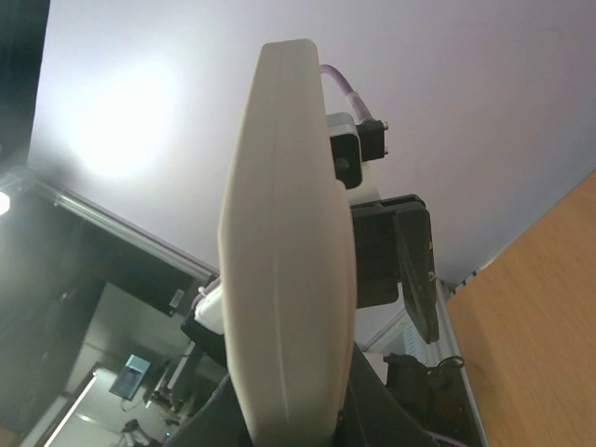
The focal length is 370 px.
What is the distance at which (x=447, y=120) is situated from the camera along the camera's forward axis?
2.111ft

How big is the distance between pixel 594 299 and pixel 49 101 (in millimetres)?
975

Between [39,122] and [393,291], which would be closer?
[393,291]

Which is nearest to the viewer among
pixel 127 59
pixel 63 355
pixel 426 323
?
pixel 426 323

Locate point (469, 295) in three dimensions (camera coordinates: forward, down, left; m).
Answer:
(0.699, 0.144, -0.335)

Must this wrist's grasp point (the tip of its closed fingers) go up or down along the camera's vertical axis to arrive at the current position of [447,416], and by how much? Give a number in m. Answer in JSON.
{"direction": "down", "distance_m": 0.257}

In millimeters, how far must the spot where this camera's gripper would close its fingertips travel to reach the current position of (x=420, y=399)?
501

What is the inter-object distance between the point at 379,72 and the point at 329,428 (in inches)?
25.47

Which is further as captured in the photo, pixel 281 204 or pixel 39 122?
pixel 39 122

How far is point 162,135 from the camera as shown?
2.365 ft

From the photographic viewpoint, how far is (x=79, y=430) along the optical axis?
3.319 m

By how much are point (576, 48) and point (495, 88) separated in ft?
0.389

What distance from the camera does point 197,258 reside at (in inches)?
34.20

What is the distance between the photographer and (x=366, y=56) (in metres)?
0.608

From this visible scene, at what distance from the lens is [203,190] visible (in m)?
0.772

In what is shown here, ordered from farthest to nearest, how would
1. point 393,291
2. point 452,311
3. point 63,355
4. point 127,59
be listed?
1. point 63,355
2. point 452,311
3. point 127,59
4. point 393,291

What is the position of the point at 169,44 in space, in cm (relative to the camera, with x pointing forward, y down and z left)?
(63.0, -30.6, 21.9)

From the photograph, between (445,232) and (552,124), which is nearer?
(552,124)

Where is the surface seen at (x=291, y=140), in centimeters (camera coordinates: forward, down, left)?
(6.7, -1.5, 0.1)

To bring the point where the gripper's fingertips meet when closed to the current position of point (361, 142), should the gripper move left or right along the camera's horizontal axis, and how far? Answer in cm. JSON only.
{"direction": "right", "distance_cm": 3.9}

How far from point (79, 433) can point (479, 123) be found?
4101mm

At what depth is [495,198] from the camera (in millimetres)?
701

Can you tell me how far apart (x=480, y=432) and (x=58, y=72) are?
0.942m

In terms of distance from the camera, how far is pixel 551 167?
65.3 cm

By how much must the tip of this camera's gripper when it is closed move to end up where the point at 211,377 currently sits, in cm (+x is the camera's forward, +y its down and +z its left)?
(320.1, 138.4, 75.5)

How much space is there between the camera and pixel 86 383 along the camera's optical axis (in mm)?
3332

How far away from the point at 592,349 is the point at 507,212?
32.0 cm
